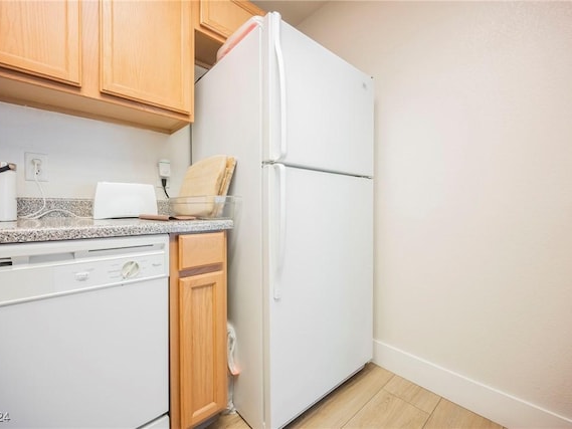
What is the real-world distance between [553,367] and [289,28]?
170 cm

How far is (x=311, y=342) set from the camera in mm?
1139

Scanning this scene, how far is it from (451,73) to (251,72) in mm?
1003

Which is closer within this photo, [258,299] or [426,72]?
[258,299]

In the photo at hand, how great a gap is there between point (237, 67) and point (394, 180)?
3.42 ft

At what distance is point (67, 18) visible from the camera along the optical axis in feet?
3.03

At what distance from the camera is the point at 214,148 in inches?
51.9

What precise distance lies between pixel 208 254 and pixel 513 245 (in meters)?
1.29

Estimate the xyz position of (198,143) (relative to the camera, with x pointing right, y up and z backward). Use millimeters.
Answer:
(-518, 419, -1468)

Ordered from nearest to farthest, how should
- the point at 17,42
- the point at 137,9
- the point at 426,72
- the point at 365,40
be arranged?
the point at 17,42
the point at 137,9
the point at 426,72
the point at 365,40

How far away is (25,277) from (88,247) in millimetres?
147

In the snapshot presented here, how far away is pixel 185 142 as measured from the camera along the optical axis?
1.57 m

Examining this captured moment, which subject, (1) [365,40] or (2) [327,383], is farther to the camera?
(1) [365,40]

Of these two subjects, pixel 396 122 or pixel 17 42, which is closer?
pixel 17 42

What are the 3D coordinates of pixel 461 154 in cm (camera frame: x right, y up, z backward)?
(85, 29, -128)

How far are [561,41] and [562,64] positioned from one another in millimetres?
90

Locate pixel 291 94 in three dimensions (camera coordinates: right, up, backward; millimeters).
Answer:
(17, 489, -1040)

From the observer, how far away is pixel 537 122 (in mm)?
1082

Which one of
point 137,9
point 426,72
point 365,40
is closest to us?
point 137,9

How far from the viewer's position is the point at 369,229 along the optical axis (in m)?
1.47

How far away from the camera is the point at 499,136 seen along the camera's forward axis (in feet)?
3.85

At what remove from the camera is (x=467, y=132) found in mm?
1255

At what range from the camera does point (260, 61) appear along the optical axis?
101 centimetres
